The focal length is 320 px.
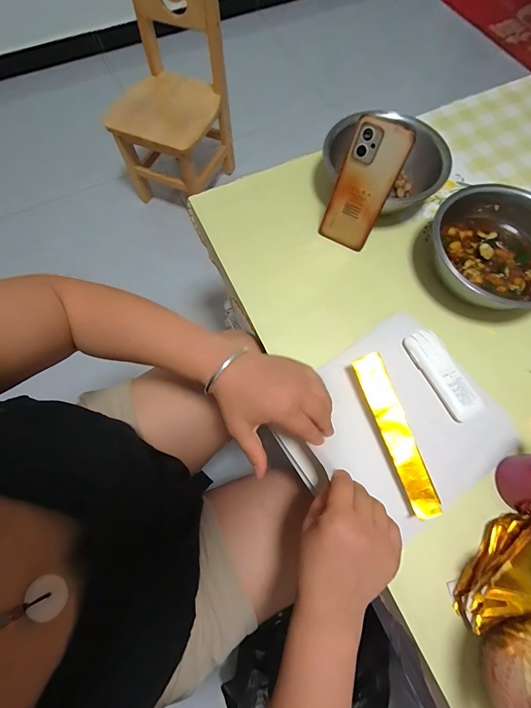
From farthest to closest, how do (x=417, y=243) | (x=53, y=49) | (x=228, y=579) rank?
1. (x=53, y=49)
2. (x=417, y=243)
3. (x=228, y=579)

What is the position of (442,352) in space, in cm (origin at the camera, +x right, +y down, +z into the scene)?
(23.6, -0.2, 42.9)

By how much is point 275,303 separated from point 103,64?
1.726m

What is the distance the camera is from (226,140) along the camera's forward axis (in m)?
1.125

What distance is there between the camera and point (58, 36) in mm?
1306

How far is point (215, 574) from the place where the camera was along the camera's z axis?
0.413 meters

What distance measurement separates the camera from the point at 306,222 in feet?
1.775

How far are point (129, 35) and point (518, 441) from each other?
2018mm

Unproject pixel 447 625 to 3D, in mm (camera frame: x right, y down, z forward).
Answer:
(197, 293, 348)

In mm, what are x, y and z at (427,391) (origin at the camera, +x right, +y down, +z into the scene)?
(220, 50, 439)

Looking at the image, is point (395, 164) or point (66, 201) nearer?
point (395, 164)

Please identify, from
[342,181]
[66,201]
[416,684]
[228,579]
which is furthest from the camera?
[66,201]

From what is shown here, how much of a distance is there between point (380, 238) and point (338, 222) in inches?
3.15

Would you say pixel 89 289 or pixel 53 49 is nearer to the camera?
pixel 89 289

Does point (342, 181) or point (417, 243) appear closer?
point (342, 181)

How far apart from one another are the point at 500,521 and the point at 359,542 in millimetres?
220

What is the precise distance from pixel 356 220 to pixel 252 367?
30.4 cm

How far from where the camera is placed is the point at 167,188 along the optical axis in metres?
1.121

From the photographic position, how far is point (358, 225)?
0.492 metres

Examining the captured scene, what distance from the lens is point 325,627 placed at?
0.271m

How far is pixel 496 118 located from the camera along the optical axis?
64.3 centimetres

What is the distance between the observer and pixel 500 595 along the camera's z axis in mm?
320

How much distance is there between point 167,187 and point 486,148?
0.928m
